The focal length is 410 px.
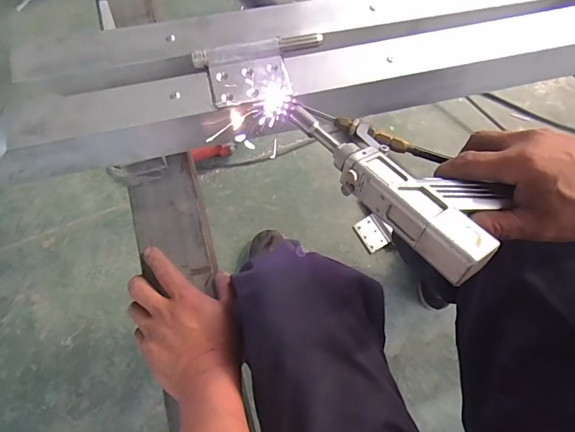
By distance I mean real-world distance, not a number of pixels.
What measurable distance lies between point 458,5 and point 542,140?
0.256 metres

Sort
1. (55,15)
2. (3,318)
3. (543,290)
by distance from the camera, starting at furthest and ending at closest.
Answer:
1. (55,15)
2. (3,318)
3. (543,290)

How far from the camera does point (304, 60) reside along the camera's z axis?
1.452 feet

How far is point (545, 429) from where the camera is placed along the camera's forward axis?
393 millimetres

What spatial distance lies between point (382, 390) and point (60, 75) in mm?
432

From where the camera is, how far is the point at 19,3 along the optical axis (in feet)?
3.432

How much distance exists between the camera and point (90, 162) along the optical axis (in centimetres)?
44.8

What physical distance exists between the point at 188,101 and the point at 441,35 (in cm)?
29.8

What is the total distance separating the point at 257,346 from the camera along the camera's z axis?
1.159ft

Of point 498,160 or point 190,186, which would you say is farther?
point 190,186

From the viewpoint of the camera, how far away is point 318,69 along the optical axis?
1.451 ft

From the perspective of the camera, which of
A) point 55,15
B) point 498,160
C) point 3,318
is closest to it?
point 498,160

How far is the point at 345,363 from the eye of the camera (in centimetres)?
33.8

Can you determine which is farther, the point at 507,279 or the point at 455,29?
the point at 455,29

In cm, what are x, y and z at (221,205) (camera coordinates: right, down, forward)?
(-15.3, -2.5, 94.5)

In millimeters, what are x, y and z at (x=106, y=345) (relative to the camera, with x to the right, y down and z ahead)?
(-375, 268, 845)

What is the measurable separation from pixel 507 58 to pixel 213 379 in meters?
0.466

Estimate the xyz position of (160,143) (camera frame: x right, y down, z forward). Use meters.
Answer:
(-0.140, -0.080, 0.450)

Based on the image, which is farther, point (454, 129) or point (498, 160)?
point (454, 129)

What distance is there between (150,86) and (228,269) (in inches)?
21.93

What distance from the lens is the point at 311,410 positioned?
12.87 inches

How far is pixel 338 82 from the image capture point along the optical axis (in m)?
0.437

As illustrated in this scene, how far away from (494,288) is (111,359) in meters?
0.747
